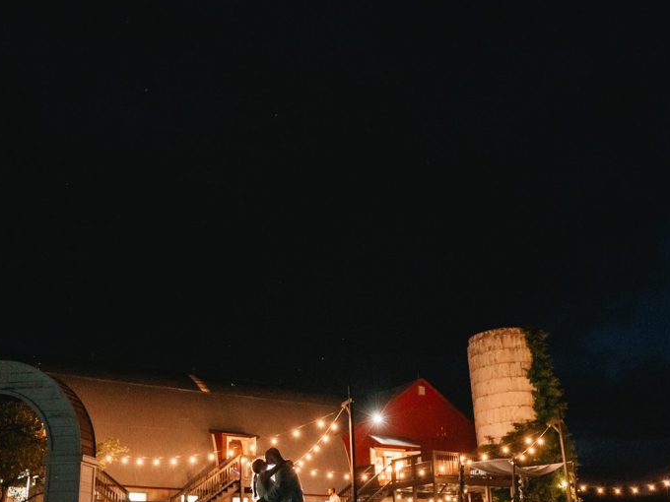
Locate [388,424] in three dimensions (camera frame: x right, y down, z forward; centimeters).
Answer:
(278, 904, 3604)

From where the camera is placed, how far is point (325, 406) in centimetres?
3593

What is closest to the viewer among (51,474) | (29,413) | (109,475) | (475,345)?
(51,474)

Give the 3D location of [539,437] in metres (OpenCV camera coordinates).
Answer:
(8.07, 7.40, 27.51)

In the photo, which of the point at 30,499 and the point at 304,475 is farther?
the point at 304,475

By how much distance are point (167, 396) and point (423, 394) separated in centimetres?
1397

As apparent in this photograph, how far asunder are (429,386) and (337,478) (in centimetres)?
761

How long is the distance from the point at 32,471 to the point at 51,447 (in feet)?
29.5

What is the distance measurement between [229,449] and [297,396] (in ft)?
18.3

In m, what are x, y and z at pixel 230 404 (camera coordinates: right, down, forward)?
(-4.93, 7.24, 32.74)

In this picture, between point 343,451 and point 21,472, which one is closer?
point 21,472

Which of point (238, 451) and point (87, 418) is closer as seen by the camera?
point (87, 418)

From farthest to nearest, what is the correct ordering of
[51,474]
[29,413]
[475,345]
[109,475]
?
[475,345], [109,475], [29,413], [51,474]

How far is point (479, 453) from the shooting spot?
28980 mm

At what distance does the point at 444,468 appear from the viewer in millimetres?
26929

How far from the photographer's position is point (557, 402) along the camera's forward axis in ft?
93.7

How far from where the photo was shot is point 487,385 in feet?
97.3

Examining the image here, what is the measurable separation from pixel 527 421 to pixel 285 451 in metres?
11.3

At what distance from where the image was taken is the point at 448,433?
124 ft

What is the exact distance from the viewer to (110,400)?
96.0 ft

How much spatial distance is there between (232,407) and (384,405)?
856 centimetres

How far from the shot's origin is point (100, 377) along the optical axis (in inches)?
1181

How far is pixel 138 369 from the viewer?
107 feet
